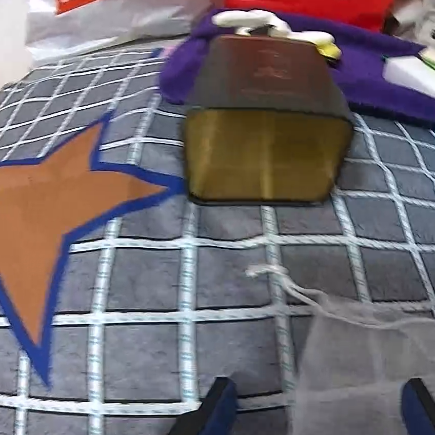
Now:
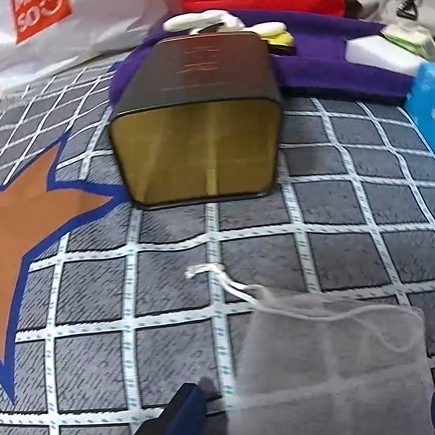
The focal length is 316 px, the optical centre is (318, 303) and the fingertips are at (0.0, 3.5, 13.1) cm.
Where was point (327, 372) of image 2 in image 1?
[375, 375]
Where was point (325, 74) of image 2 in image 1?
[369, 91]
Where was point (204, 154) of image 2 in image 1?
[270, 159]
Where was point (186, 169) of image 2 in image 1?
[249, 170]
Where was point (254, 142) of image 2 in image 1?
[319, 155]
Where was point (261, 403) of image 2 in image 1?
[319, 399]
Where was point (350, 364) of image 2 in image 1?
[394, 369]
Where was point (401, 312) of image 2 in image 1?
out of view
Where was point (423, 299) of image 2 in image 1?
out of view
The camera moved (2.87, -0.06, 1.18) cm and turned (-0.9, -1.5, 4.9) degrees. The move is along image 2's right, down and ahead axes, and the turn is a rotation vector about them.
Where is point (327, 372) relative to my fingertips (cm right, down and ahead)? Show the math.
Same point in image 1: (375, 375)
Lens distortion: small
Corrected for the turn = (375, 375) rotated by (0.9, 1.5, -4.9) degrees = (389, 365)
Parallax in x = 389 - 327 = 62 px
Pixels from centre = 389 - 318 = 71 px
Depth = (focal length * move right - pixels from centre * move ahead) / parallax = (316 * 2.87 - 71 * 1.18) / 62 = (906.92 - 83.78) / 62 = 823.14 / 62 = 13.3 cm
Right of the camera = (x - centre x) * depth / focal length = (327 - 318) * 13.3 / 316 = 0.4 cm
Down from the camera = (y - centre y) * depth / focal length = (372 - 303) * 13.3 / 316 = 2.9 cm
Offset = (right, down, depth) - fingertips = (0.4, 2.9, 13.3) - (0.0, 3.5, 13.1) = (0.4, -0.6, 0.2) cm
Is that point where the fingertips would close? yes
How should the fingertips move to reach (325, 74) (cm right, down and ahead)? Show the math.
Same point in image 1: (369, 91)
Lens distortion: too large to triangulate
Depth: about 20.4 cm
Right of the camera: about 0.5 cm
Down from the camera: about -18.4 cm
Offset = (right, down, depth) - fingertips = (0.5, -18.4, 20.4) - (0.0, 3.5, 13.1) = (0.5, -21.9, 7.3) cm
Is that point where the fingertips would close? no
